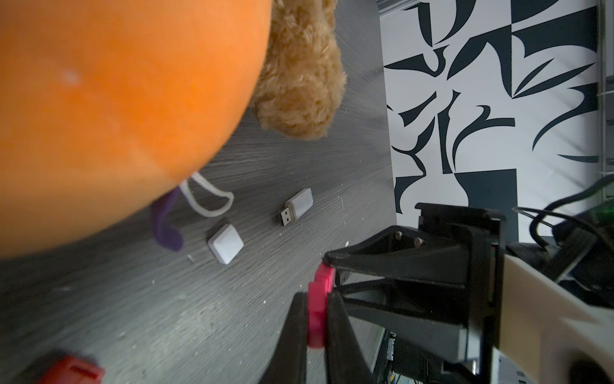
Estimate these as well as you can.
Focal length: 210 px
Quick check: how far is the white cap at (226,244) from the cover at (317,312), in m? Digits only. 0.074
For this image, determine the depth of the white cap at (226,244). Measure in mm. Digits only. 132
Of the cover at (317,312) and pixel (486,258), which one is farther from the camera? pixel (486,258)
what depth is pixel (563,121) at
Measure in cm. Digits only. 50.4
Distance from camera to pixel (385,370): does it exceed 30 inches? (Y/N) N
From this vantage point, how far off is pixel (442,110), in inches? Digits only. 24.4
